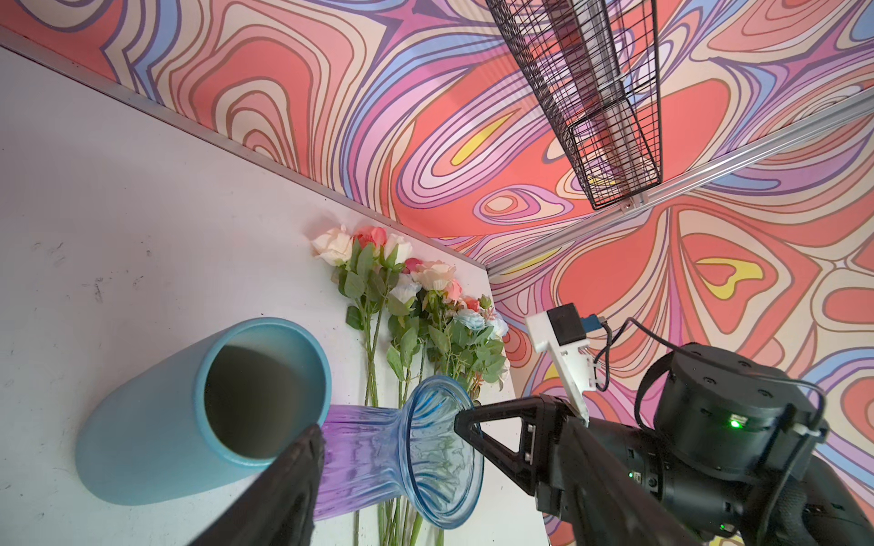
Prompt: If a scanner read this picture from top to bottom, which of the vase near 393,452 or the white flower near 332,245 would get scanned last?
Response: The vase.

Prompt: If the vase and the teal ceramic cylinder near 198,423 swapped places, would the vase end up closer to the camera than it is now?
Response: Yes.

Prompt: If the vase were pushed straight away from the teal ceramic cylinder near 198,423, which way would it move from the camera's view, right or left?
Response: Right.

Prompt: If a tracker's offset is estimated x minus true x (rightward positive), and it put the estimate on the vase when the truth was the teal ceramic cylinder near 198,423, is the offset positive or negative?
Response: Positive.

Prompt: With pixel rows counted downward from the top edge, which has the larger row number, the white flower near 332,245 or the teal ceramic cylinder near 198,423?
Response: The teal ceramic cylinder.

